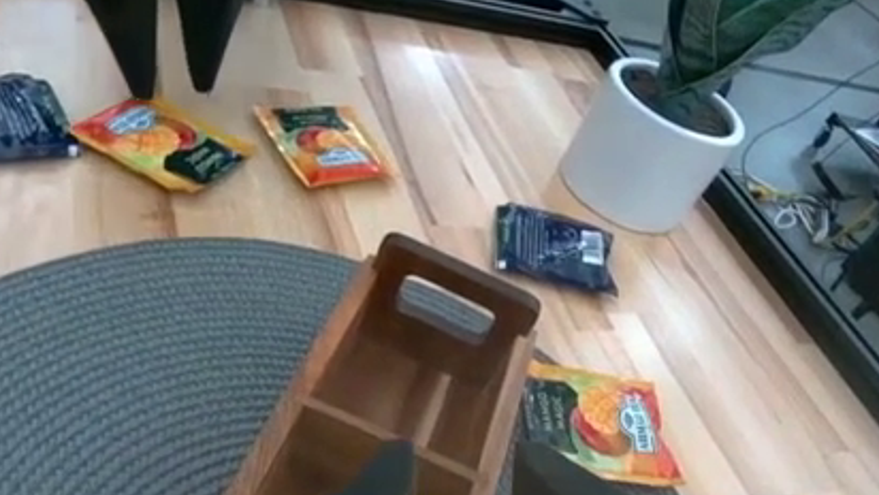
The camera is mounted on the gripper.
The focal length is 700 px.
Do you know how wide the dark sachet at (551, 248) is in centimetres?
6.8 cm.

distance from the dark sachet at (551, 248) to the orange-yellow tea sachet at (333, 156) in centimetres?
13.8 cm.

